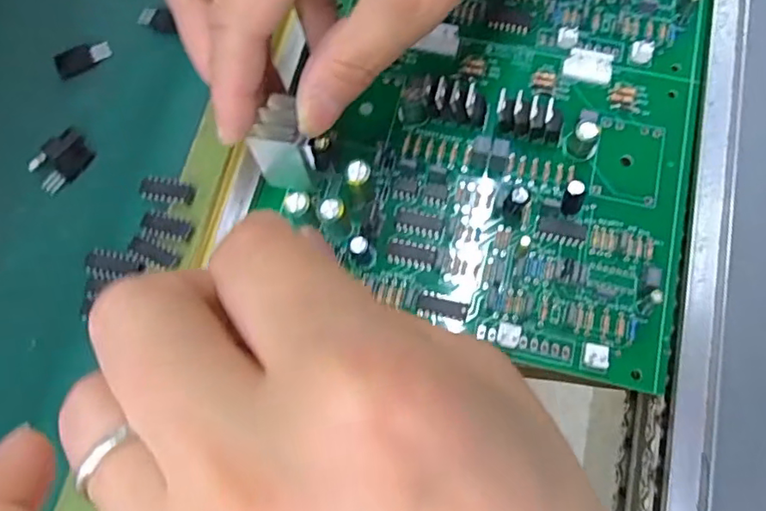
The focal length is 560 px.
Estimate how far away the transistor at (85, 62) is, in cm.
23.4
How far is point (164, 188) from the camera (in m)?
0.20
